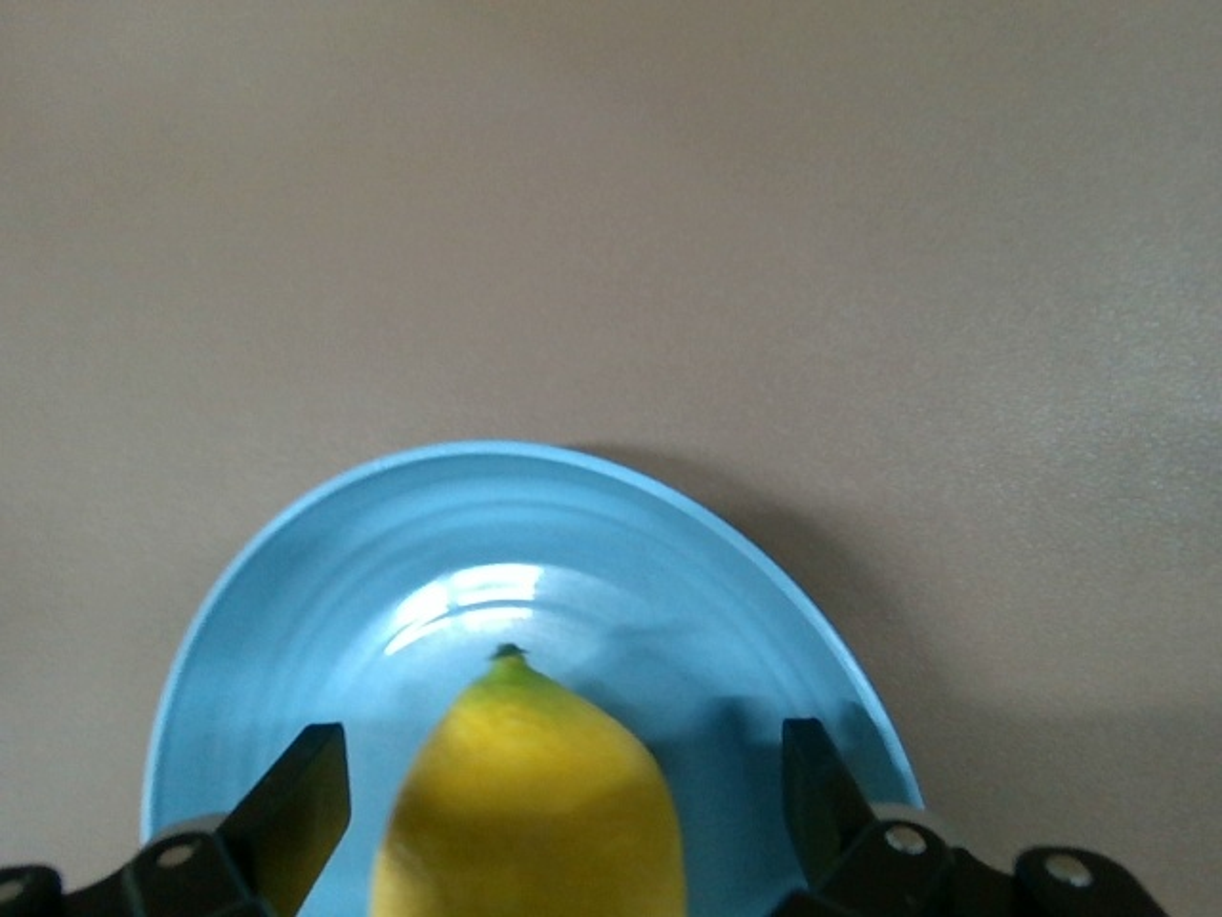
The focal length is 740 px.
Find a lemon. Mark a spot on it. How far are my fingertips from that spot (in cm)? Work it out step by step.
Where the fingertips would meet: pixel (567, 730), depth ≈ 16.4 cm
Lemon: pixel (531, 807), depth ≈ 14.0 cm
Ahead = object depth - fingertip depth = 14.0 - 16.4 = -2.4 cm
Right of the fingertips ≈ -0.5 cm
Down from the fingertips ≈ 0.6 cm
Straight-line distance = √(ahead² + right² + down²) = √((-2.4)² + (-0.5)² + 0.6²) = 2.5 cm
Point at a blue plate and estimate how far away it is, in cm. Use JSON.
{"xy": [375, 600], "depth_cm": 18.6}
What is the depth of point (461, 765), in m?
0.146
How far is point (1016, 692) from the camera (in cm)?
15.6
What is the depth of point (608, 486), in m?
0.162
